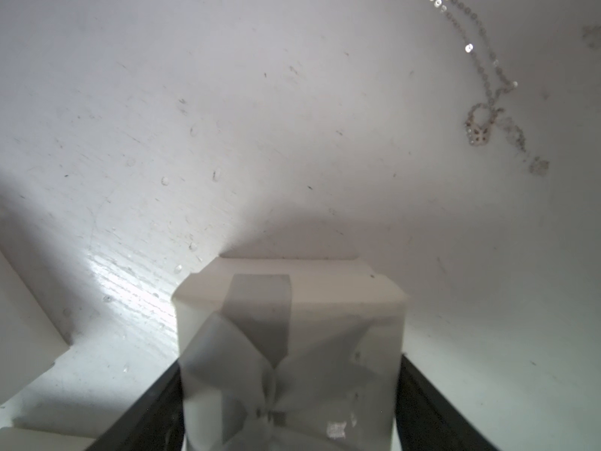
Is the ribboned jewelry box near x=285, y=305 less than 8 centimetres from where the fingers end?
yes
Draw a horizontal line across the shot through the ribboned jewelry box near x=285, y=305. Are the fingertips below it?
yes
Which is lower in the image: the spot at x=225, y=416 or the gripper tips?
the spot at x=225, y=416
